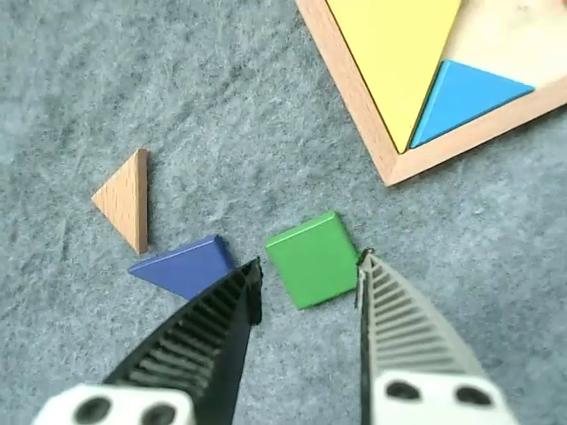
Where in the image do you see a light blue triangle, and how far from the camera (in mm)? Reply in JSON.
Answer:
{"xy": [465, 93], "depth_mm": 150}

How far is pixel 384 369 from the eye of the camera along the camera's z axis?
0.080m

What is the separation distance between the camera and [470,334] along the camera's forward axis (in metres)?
0.181

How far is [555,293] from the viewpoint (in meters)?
0.171

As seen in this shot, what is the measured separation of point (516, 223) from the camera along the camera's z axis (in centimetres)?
16.6

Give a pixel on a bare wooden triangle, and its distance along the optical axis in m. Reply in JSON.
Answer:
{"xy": [125, 199], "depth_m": 0.178}

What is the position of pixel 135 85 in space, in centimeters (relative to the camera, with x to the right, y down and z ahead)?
(-6.3, -5.4, 17.2)

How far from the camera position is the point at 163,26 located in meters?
0.164

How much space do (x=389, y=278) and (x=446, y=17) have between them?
0.097 meters

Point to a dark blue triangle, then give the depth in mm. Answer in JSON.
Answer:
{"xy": [182, 266], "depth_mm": 184}

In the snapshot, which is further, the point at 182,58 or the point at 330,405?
the point at 330,405

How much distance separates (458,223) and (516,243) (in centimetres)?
2.5

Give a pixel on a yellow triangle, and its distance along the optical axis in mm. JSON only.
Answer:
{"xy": [399, 45], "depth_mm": 147}

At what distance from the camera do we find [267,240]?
181 millimetres

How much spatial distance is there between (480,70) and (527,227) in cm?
6.7

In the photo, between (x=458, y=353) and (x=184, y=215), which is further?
(x=184, y=215)

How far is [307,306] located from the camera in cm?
18.3

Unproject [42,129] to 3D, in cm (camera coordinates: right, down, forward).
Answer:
(-10.9, -3.8, 18.2)

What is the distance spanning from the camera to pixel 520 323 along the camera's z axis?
176 millimetres

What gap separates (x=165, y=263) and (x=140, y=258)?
1.8 cm

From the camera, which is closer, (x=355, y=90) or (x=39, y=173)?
(x=355, y=90)
